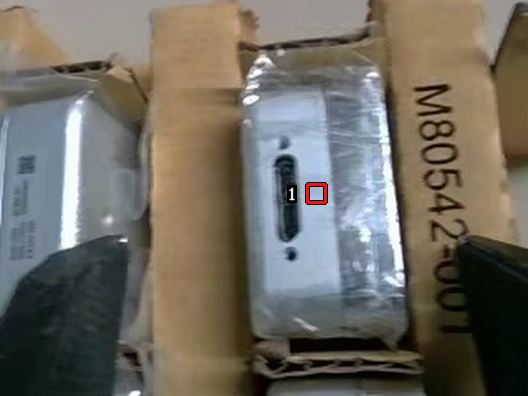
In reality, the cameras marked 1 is 2 centimetres wide.
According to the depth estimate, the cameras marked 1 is 10 centimetres from the camera.
